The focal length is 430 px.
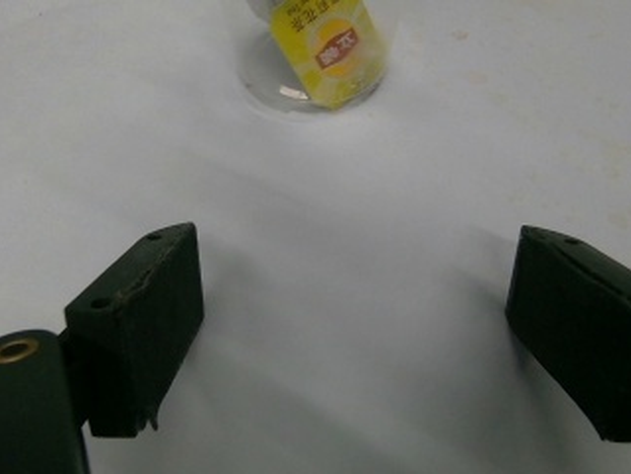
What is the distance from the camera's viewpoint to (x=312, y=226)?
0.371 ft

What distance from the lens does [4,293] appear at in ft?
0.343

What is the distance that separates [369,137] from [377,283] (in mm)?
46

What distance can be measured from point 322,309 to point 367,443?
0.031m

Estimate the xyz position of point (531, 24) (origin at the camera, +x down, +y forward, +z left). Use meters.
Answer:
(-0.076, 0.152, -0.077)

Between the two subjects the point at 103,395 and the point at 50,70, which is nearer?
the point at 103,395

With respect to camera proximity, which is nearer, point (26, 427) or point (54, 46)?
point (26, 427)

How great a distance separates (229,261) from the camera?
0.108 m

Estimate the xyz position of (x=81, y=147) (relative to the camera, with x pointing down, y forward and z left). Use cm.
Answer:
(-2.6, 12.6, 6.9)

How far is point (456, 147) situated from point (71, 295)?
111mm

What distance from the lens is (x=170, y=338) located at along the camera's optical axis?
74 mm

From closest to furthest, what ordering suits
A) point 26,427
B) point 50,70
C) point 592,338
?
point 26,427 → point 592,338 → point 50,70

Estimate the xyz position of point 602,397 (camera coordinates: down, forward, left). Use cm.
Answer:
(2.5, 6.6, -4.5)

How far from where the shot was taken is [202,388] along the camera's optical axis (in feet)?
0.309

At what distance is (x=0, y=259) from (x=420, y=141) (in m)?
0.118

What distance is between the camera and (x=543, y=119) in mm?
131

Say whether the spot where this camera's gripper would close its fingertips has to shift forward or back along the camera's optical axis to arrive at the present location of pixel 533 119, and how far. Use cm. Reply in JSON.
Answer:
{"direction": "forward", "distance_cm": 1.8}

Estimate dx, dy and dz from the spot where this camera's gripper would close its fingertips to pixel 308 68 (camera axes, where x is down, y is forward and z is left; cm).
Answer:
(-5.5, 1.2, 1.2)

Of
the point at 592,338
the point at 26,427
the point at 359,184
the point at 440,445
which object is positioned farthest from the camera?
the point at 359,184

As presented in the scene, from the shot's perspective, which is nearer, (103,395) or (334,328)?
(103,395)

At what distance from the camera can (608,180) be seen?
12.0 centimetres

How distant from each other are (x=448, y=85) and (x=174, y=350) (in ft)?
0.375

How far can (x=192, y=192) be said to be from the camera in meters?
0.118

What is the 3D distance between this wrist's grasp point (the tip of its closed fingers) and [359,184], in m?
0.022

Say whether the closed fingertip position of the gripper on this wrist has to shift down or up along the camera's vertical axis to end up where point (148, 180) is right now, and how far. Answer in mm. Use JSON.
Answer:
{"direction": "up", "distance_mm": 22}

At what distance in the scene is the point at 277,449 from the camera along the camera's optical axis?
0.088 metres

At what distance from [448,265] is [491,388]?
30 mm
